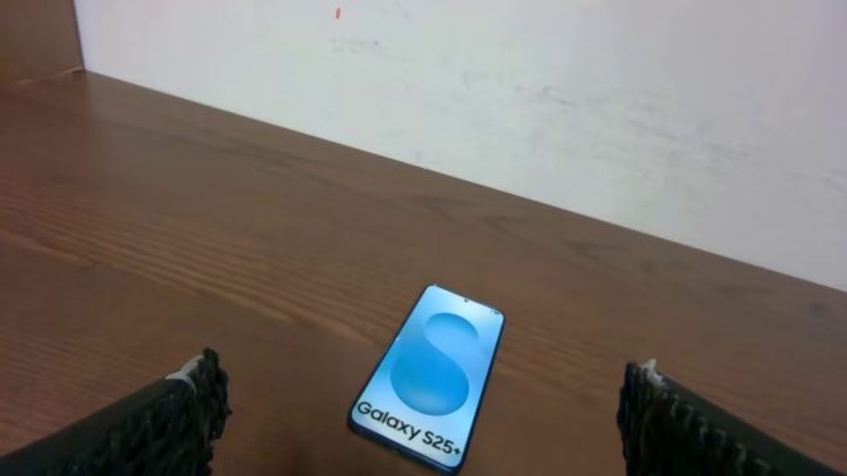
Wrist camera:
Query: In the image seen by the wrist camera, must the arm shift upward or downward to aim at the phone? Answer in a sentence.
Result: In this camera frame, the fingers aim at the phone once they move down.
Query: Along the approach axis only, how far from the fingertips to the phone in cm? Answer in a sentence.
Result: In the pointing direction, the distance still to close between the jaws and the phone is 13.0 centimeters.
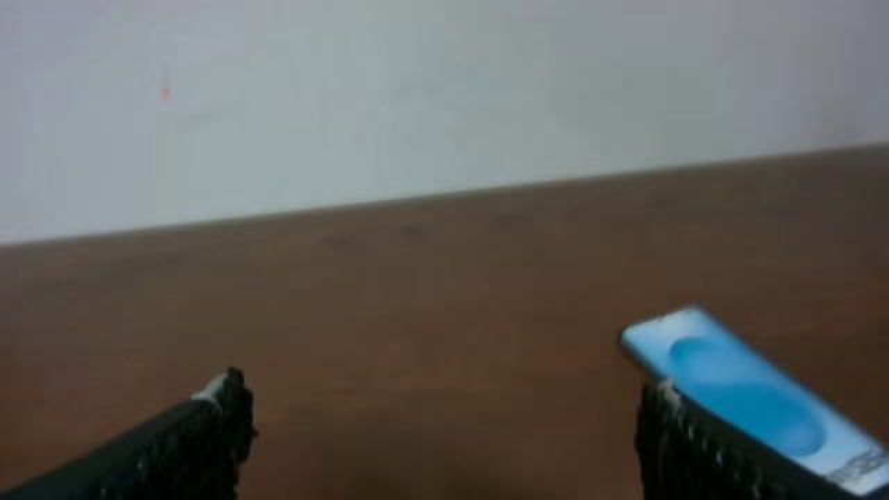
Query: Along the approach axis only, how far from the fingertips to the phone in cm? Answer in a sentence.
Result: In the pointing direction, the distance still to close between the jaws and the phone is 19.6 centimeters.
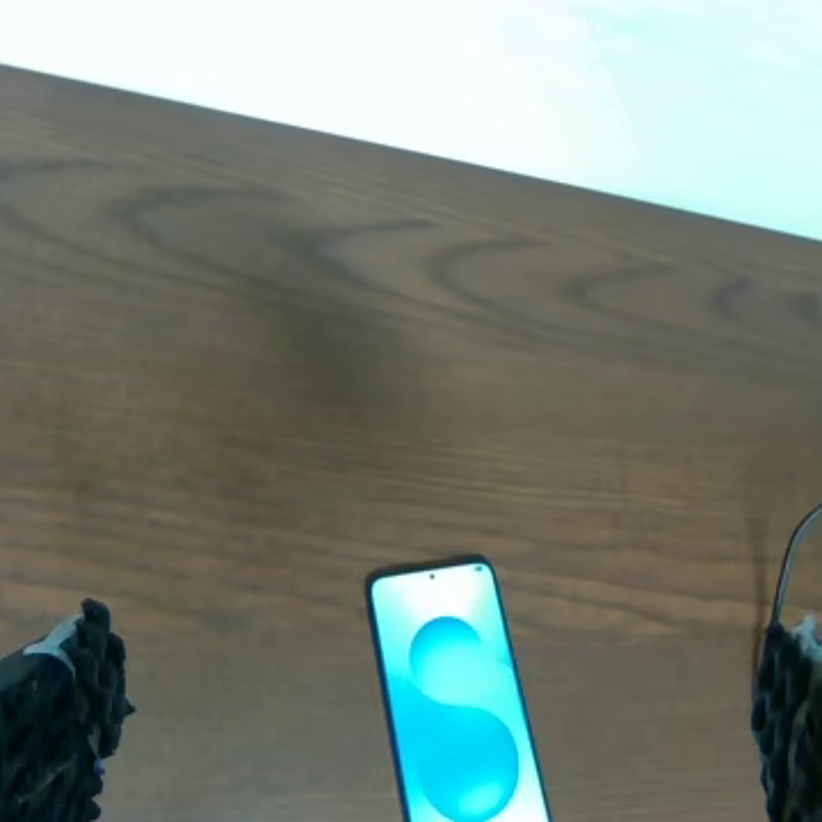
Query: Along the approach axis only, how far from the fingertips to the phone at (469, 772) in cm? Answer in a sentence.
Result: In the pointing direction, the distance still to close between the jaws and the phone is 18.8 centimeters.
